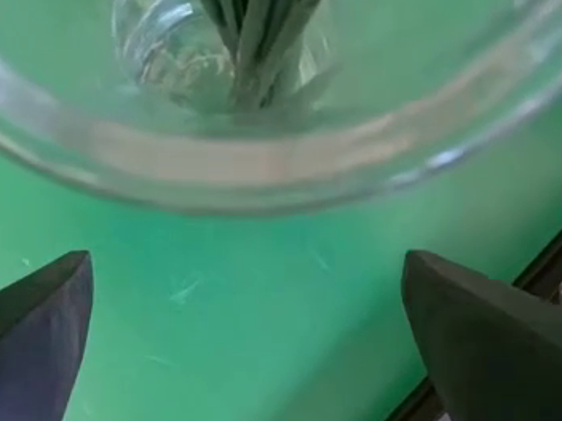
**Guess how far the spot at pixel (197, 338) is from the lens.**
17.9 centimetres

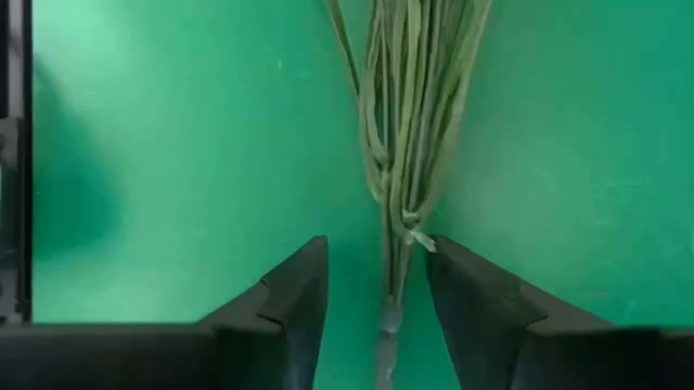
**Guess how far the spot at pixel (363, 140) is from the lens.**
11.6 centimetres

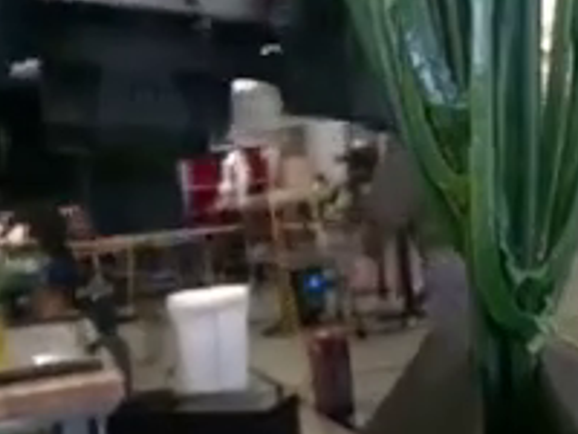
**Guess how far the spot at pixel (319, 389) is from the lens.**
502.2 centimetres

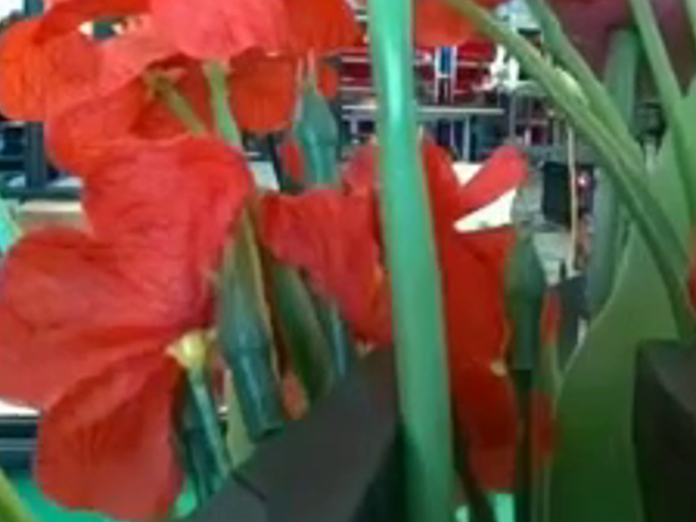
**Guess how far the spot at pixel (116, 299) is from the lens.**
11.5 centimetres

